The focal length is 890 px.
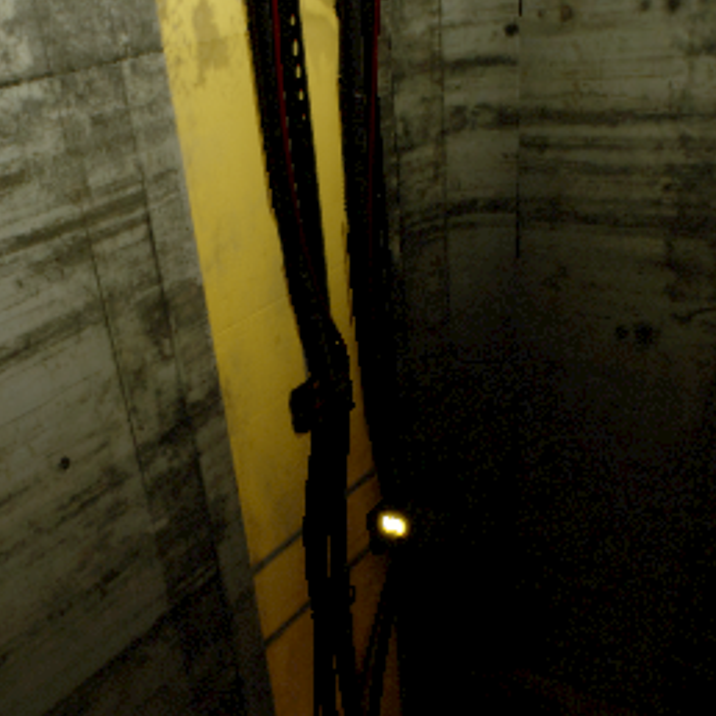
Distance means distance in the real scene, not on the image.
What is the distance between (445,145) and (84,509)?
8.20ft

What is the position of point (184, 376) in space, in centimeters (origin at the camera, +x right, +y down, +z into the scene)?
(-67, 8, 332)

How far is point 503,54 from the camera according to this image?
14.1 feet

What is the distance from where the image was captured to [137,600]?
3.27 m

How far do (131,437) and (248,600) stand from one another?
114 centimetres

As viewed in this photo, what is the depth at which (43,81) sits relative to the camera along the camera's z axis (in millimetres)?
2647

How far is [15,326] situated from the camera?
2.66 m

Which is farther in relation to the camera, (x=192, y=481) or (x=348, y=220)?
(x=348, y=220)

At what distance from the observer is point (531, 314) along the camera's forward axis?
4.70 meters

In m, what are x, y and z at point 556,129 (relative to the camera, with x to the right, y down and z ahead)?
(0.85, -0.99, 4.30)

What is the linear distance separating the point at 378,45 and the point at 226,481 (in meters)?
1.99

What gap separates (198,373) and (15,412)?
2.75 feet

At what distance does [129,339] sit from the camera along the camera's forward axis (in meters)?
3.06

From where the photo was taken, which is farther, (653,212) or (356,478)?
(356,478)

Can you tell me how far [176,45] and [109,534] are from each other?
170 cm

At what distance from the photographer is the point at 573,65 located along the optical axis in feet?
13.6

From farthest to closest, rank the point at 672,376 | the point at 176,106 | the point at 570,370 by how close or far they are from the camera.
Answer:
1. the point at 570,370
2. the point at 672,376
3. the point at 176,106

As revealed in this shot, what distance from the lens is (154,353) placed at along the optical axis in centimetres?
317

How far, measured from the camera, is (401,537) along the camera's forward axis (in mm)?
4814

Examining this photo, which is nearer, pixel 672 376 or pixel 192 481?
pixel 192 481

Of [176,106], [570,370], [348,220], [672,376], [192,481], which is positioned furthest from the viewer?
[570,370]

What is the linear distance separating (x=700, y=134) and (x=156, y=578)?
9.37 feet

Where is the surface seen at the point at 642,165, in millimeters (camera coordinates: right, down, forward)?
(1189, -791, 4147)
